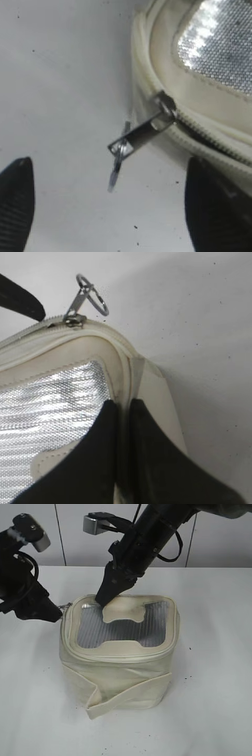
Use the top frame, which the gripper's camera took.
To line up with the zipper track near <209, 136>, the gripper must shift right.
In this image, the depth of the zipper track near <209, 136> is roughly 11.7 cm.
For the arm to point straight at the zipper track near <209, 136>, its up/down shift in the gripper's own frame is 1.6 cm up.
